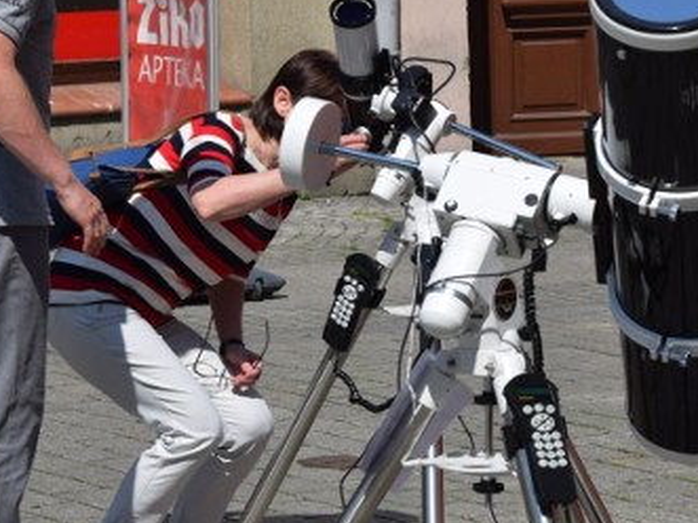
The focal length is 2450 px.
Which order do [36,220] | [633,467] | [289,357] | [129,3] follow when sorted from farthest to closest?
[129,3] > [289,357] > [633,467] > [36,220]

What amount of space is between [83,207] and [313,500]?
2.08 metres

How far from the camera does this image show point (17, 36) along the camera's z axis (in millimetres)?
4989

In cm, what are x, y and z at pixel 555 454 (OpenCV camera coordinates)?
(37, 34, 439)

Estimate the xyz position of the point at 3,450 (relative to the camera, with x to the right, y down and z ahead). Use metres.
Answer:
(-0.74, 0.40, 5.25)

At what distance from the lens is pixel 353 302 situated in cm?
539

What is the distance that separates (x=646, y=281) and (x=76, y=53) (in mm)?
9112

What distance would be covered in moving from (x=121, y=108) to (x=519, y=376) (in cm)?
795

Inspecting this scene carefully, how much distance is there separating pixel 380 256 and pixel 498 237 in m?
0.85

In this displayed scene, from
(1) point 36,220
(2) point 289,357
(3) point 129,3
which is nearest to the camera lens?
(1) point 36,220

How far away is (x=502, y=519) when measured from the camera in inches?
261

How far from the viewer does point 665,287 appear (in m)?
4.26

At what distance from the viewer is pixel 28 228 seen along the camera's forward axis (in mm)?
5224

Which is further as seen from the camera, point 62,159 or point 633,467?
point 633,467

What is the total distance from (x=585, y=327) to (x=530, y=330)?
16.4 feet

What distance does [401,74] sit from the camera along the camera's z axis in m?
5.25

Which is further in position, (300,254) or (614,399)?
(300,254)

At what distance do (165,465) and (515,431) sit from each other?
4.72ft

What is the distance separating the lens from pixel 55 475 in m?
7.18

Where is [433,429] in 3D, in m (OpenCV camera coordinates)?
(0.17, 0.34, 4.92)

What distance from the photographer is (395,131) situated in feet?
16.9

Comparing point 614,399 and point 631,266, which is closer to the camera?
point 631,266

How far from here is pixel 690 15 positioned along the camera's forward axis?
13.4 ft
